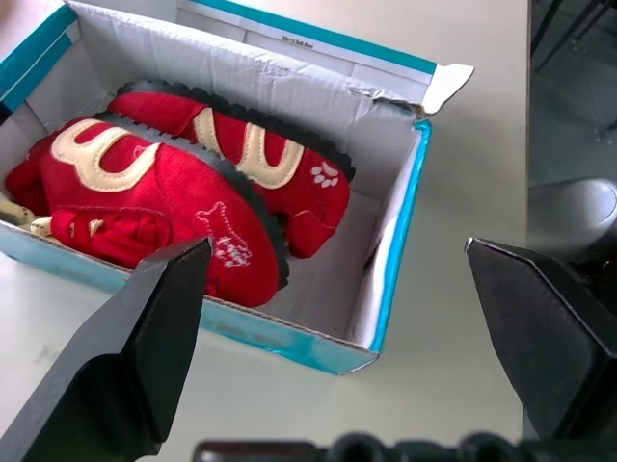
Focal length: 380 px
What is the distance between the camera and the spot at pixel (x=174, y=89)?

Approximately 22.1 centimetres.

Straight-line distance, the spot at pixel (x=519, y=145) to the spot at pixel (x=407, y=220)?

Approximately 19.2 centimetres.

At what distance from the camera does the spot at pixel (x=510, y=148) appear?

Approximately 29.6 centimetres.

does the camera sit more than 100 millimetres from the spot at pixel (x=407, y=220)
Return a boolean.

True

